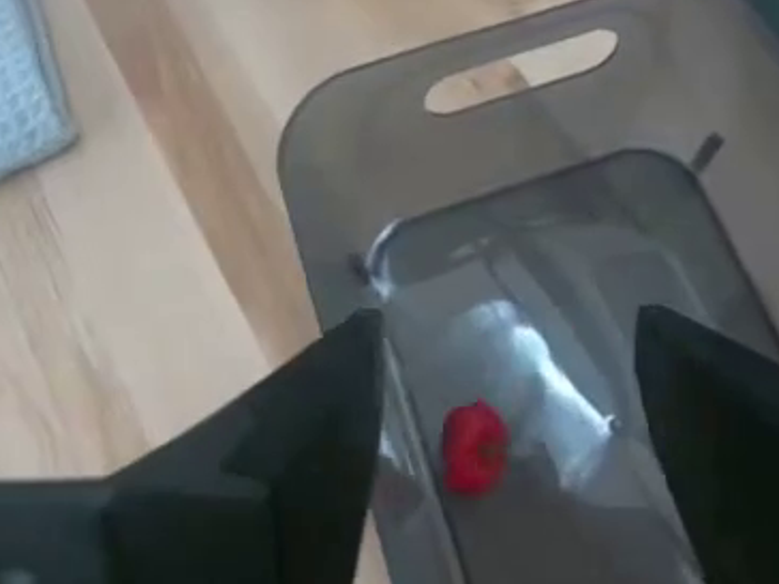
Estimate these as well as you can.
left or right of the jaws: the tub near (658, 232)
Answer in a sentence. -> To bring the tool in line with the tub near (658, 232), nudge it right.
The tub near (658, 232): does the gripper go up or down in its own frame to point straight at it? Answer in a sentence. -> In the tool frame, the vertical direction toward the tub near (658, 232) is down.
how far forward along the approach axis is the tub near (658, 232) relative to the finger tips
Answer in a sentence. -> The approach-axis offset between the TCP and the tub near (658, 232) is 12.8 centimetres.
